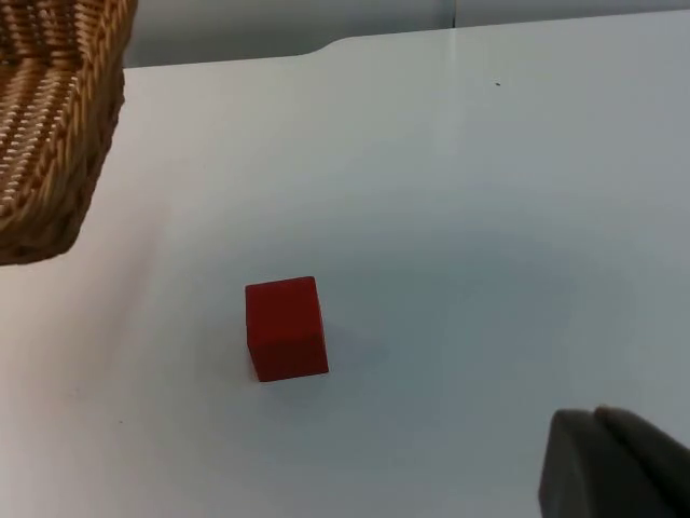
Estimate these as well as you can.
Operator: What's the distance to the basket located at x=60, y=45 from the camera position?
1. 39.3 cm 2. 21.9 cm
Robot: 1. 39.3 cm
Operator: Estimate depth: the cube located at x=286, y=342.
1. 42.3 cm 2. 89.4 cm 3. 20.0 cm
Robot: 1. 42.3 cm
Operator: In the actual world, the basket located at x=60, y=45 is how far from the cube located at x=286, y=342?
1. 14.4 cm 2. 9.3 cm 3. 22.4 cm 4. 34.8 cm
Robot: 3. 22.4 cm
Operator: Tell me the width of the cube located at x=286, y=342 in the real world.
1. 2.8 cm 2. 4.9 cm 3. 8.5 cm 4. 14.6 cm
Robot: 2. 4.9 cm
